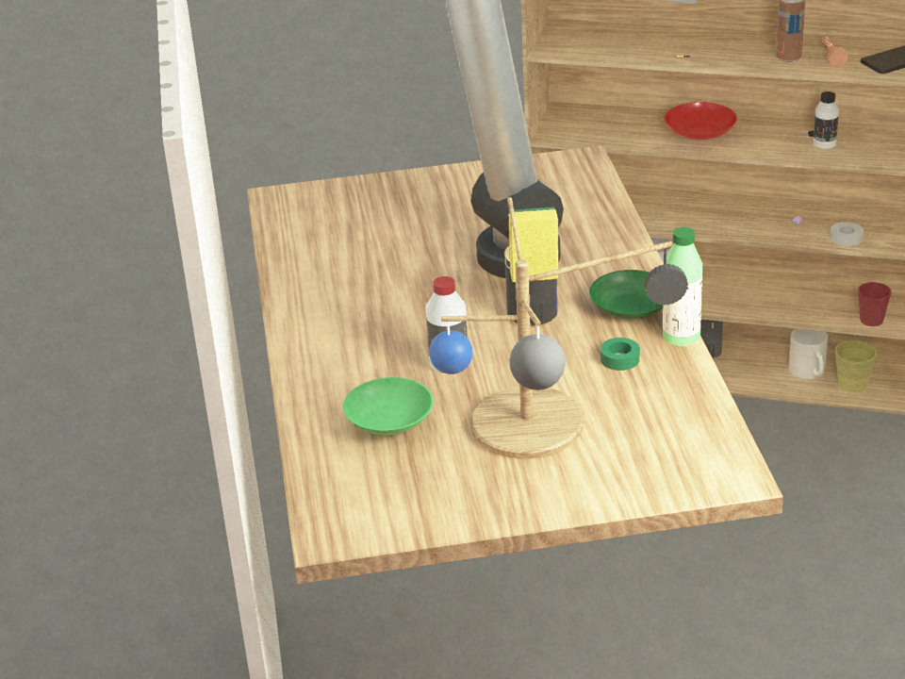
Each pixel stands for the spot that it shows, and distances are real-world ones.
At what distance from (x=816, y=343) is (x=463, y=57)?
1.791 metres

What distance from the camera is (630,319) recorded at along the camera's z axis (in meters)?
2.497

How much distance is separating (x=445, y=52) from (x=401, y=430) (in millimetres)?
3433

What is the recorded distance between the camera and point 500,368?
95.42 inches

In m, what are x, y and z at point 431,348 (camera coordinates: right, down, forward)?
(-0.027, 0.012, 2.224)

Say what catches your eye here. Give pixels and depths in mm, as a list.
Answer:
- bowl (387, 405): 2356 mm
- ball (537, 362): 2015 mm

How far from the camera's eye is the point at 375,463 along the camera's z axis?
2257mm

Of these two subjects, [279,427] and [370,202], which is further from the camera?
[370,202]

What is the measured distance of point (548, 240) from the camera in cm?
226.6

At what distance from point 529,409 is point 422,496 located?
0.197 m

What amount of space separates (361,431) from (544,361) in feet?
1.284

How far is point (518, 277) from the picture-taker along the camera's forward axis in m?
2.173

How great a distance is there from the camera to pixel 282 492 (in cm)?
370.4

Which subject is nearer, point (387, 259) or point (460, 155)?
point (387, 259)

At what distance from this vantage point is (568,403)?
2.322 meters

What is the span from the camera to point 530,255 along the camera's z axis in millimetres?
2276

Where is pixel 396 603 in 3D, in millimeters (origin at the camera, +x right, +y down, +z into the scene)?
(-110, 517, 3396)

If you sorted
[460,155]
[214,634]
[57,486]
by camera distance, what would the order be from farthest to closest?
[460,155] > [57,486] > [214,634]
